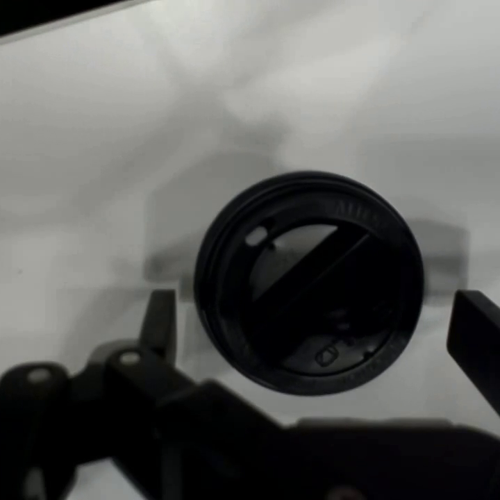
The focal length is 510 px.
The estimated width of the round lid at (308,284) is 7.4 centimetres.
